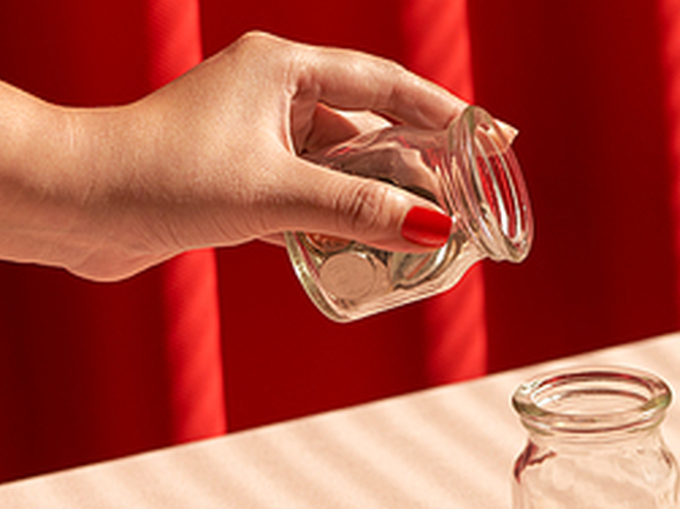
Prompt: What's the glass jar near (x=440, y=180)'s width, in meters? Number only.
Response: 0.061

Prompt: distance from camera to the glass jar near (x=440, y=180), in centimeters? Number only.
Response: 84.5

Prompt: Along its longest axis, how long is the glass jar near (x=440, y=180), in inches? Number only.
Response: 3.5

